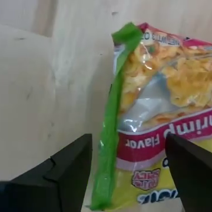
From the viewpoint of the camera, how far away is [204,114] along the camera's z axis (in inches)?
4.06

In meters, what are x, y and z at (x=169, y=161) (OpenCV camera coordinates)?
(0.034, 0.029, 0.099)

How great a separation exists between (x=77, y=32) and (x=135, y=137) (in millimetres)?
70

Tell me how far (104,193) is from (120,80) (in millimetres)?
63

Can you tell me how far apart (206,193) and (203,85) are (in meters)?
0.057

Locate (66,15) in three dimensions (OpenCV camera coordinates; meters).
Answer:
(-0.023, -0.052, 0.111)

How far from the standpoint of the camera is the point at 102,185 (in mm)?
106

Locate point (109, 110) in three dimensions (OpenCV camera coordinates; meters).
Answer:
(0.002, 0.003, 0.101)

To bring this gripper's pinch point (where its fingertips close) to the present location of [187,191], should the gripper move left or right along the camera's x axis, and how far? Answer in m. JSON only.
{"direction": "right", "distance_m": 0.021}

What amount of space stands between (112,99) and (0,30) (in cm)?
6.8

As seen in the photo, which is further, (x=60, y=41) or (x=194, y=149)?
(x=60, y=41)

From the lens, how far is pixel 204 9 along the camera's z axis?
14.6 centimetres

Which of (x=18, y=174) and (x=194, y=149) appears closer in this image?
(x=194, y=149)

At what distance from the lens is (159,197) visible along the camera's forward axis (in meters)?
0.107

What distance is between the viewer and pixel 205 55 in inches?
4.11

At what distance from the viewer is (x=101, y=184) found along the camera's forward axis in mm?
106

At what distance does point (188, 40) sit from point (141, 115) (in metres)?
0.050

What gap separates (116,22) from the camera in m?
0.122

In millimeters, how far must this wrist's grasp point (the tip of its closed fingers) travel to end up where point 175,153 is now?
26

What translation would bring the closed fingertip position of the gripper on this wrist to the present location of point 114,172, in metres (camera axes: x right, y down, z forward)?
(-0.010, 0.016, -0.005)

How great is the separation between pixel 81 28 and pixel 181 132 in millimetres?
84

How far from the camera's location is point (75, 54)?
0.378 ft

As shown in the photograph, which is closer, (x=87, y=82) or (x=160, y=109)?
(x=160, y=109)

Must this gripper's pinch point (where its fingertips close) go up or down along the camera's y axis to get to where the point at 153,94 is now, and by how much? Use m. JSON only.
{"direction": "up", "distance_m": 0.026}

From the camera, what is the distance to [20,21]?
10.3 cm
